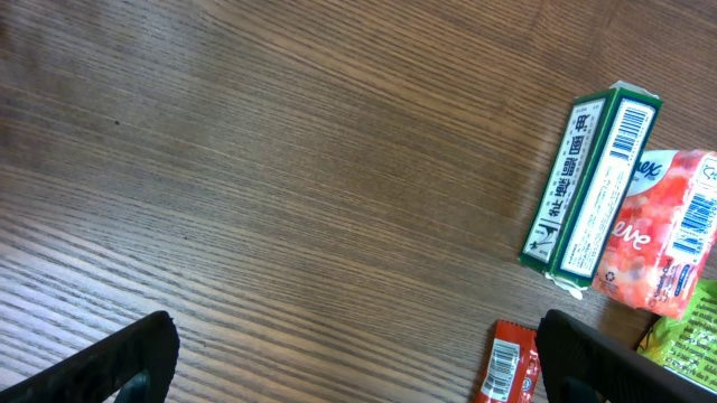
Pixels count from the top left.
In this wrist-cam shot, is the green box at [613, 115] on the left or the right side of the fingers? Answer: My answer: right.
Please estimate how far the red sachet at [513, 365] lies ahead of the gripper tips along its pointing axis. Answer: Looks like 7.2 centimeters.
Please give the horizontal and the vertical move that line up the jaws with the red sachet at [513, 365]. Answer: Slide 8.8 centimeters to the right and 10.0 centimeters down.
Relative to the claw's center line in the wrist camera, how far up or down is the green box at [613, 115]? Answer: About 3.5 centimeters up.
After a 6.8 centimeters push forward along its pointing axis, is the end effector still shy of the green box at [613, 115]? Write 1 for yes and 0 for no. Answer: 1
